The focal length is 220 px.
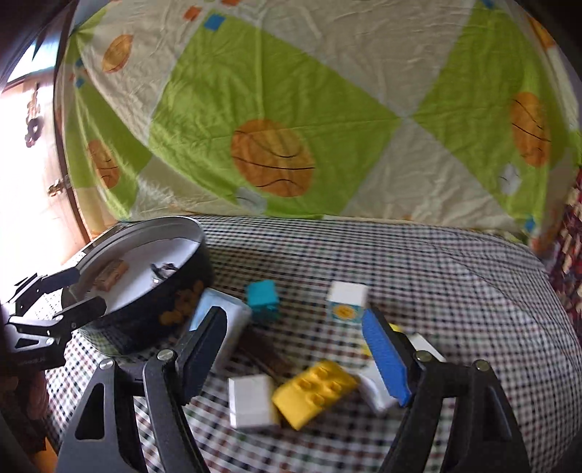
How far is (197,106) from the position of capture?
0.333m

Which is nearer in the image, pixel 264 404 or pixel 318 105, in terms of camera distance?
pixel 264 404

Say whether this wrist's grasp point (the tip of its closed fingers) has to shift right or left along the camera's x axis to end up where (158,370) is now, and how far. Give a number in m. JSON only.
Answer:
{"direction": "left", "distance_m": 0.048}

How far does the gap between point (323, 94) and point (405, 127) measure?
147 mm

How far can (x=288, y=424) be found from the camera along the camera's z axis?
145 mm

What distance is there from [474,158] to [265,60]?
0.410 m

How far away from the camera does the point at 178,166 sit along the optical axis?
16.95 inches

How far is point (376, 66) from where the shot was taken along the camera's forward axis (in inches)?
9.83

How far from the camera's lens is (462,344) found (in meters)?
0.183

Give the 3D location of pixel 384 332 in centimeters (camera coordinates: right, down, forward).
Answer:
(4.0, 3.6, 8.9)

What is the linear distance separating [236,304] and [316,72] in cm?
35.9

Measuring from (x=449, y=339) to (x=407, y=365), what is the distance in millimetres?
194

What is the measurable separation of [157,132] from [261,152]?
0.256 meters

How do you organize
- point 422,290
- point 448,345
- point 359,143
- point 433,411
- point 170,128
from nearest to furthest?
point 433,411 → point 448,345 → point 422,290 → point 359,143 → point 170,128

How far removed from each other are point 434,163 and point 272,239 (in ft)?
1.081

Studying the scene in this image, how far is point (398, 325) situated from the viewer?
223mm

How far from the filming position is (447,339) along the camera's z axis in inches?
7.62

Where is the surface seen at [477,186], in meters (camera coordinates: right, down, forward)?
(0.355, -0.123, 0.309)

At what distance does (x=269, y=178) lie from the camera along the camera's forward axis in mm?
409

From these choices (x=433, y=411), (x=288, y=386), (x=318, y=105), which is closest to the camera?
(x=433, y=411)

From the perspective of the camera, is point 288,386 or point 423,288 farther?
point 423,288

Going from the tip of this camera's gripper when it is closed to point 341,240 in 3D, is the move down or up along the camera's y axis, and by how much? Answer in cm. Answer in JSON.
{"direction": "up", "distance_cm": 5.4}

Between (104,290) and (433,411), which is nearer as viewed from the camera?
(433,411)

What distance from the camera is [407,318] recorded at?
22.8cm

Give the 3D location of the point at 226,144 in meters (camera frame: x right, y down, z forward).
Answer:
(-0.128, -0.202, 0.377)

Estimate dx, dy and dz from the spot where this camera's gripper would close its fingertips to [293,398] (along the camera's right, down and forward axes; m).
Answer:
(-0.001, 0.071, 0.008)

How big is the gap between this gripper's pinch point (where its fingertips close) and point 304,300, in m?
0.145
